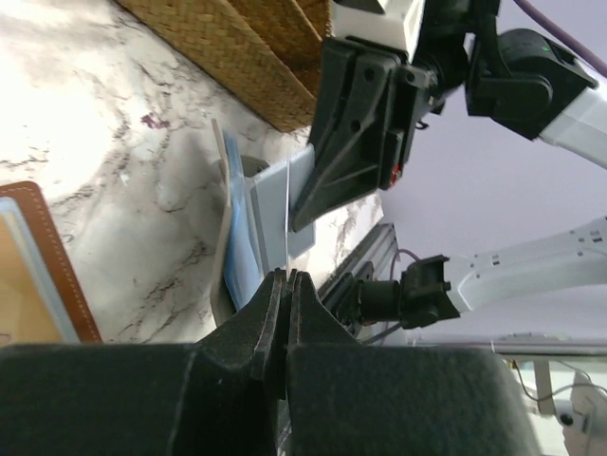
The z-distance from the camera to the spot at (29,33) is 18.5 cm.
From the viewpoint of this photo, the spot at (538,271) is 42.6 cm away.
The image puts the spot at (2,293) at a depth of 15.1 cm.
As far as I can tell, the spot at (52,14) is 19.6 cm from the camera.
